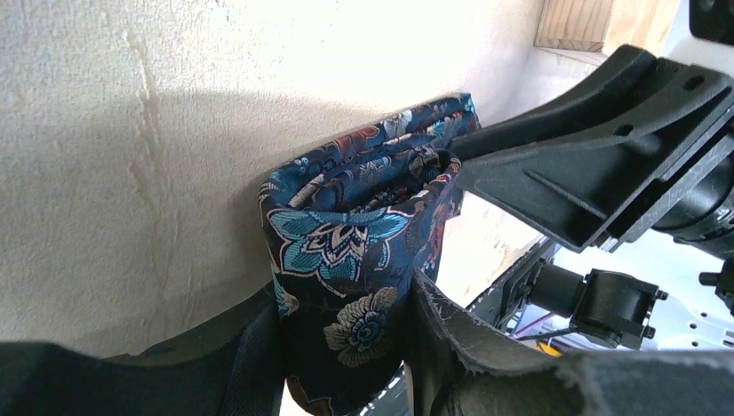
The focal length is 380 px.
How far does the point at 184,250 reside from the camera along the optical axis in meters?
0.12

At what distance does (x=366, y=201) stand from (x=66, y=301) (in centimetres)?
9.6

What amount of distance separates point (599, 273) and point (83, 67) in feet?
1.79

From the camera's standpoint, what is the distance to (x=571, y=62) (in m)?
0.39

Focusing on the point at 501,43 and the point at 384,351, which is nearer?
the point at 384,351

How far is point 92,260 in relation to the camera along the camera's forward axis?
0.10 m

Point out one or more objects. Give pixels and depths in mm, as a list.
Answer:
- folded fabric [347,251]: 96 mm

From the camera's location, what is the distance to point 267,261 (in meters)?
0.15

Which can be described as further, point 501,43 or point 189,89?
point 501,43

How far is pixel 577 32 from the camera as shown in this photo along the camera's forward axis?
275mm

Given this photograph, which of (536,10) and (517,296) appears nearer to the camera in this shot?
(536,10)

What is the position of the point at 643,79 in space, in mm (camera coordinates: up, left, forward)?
(71, -153, 206)

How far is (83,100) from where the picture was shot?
0.294 feet

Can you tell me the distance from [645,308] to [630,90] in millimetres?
328

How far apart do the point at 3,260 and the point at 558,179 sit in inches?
8.36

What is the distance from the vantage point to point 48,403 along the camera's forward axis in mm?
37

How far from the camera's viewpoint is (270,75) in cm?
12.6

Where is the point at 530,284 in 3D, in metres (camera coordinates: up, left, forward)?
(-0.102, -0.220, 0.507)
